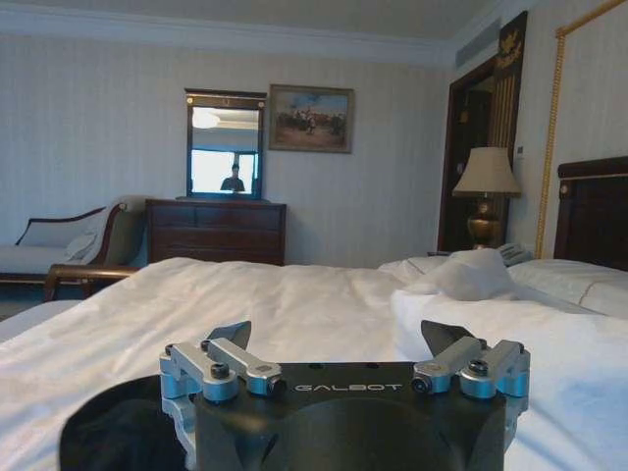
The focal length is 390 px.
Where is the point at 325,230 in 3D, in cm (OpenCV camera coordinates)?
(9.8, -10.4, 382.4)

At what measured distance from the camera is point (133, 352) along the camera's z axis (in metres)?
0.779

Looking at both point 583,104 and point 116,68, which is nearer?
point 583,104

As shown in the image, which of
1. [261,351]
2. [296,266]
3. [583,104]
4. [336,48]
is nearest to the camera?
[261,351]

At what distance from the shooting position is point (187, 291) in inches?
50.30

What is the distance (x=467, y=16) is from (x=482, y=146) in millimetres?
1105

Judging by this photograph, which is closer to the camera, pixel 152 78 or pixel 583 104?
pixel 583 104

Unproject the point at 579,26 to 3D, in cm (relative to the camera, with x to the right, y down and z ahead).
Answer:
(146.0, -118.2, 212.5)

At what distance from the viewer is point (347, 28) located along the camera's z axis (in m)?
3.500

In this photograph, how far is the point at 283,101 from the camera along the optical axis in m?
3.642

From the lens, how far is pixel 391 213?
3862mm

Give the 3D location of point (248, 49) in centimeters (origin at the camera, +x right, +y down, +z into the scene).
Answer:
(-61.6, -177.0, 356.6)

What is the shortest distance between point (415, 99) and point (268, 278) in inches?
116.71

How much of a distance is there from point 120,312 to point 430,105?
3.555 meters

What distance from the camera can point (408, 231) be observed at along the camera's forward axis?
3.894 metres

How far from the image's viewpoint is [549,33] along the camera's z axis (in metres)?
2.349

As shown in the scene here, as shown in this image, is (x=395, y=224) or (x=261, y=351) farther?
(x=395, y=224)

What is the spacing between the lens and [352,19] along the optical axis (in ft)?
10.848

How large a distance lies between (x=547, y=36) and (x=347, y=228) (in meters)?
2.164

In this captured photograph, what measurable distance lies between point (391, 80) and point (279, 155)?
129.7 centimetres

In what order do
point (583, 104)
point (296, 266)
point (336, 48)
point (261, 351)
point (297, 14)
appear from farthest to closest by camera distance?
point (336, 48) → point (297, 14) → point (583, 104) → point (296, 266) → point (261, 351)

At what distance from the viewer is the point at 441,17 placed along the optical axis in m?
3.210

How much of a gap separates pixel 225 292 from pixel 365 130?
291.8 centimetres
